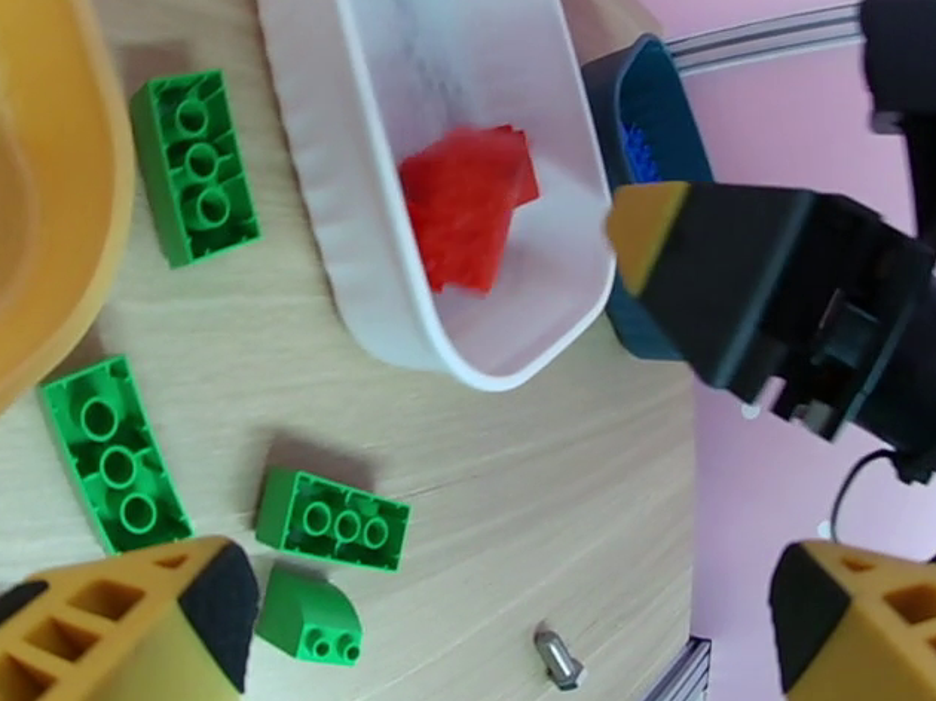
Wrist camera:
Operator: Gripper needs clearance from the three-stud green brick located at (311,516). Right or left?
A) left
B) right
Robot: B
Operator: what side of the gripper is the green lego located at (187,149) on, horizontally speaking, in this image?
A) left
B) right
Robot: A
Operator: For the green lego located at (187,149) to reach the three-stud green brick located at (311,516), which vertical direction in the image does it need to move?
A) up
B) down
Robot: B
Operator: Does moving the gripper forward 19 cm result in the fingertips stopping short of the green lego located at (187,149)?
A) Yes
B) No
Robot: B
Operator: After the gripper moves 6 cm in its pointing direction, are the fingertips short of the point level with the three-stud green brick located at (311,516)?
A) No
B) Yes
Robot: B
